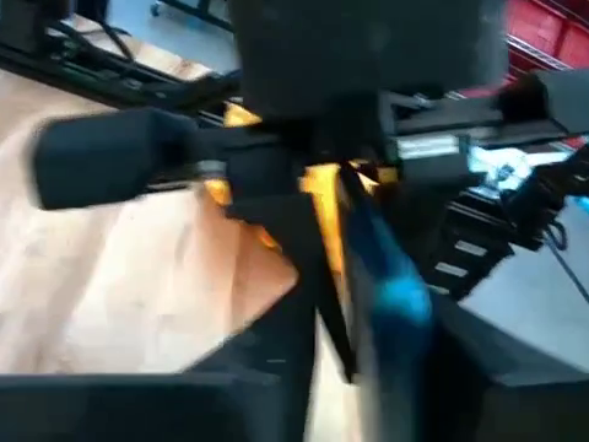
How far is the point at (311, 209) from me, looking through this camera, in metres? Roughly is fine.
0.12 m
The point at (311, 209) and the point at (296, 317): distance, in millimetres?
53 mm
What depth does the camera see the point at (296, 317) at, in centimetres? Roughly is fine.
8 cm
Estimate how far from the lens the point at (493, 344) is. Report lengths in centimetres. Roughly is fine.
6 cm
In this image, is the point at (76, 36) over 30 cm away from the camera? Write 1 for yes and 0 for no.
1
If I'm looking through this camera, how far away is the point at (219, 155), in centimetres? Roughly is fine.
13 cm
